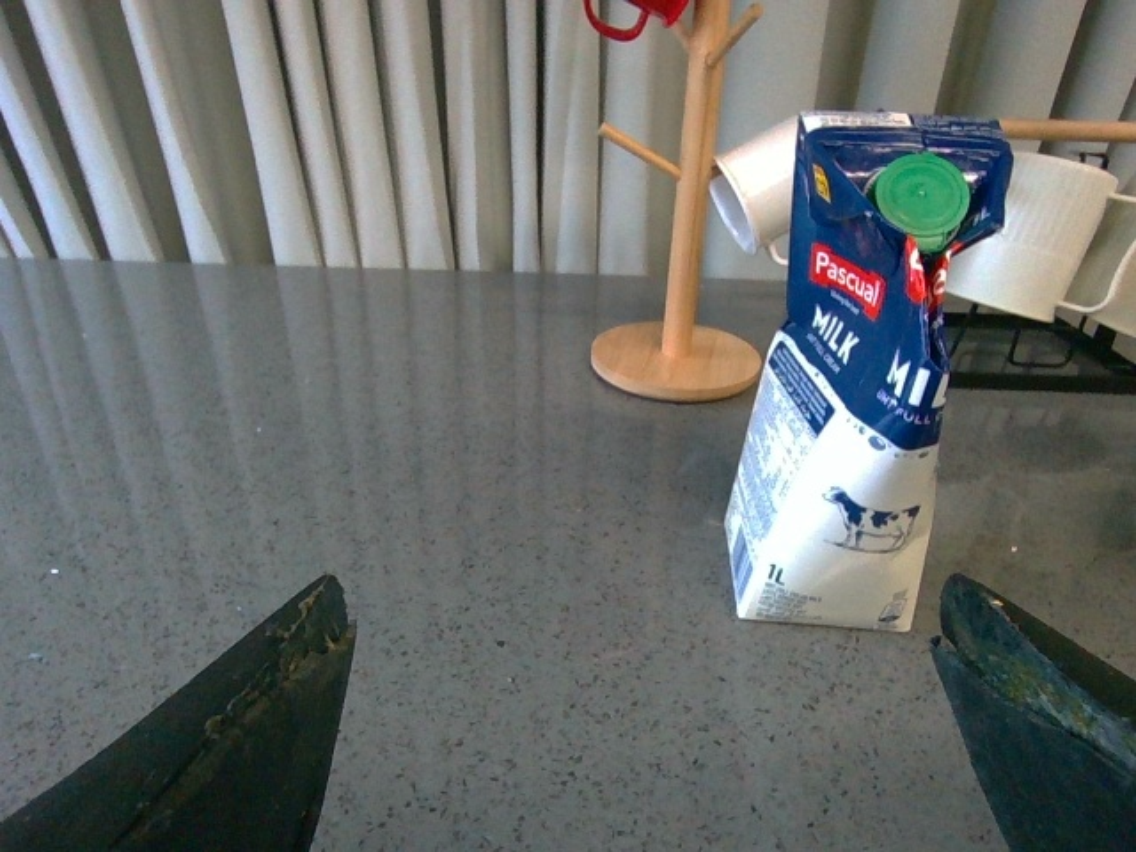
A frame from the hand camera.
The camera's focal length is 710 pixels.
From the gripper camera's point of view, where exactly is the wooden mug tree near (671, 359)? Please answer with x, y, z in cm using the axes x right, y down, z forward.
(7.7, -5.7, 52.3)

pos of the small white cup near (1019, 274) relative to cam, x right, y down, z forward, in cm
(29.5, -10.6, 45.9)

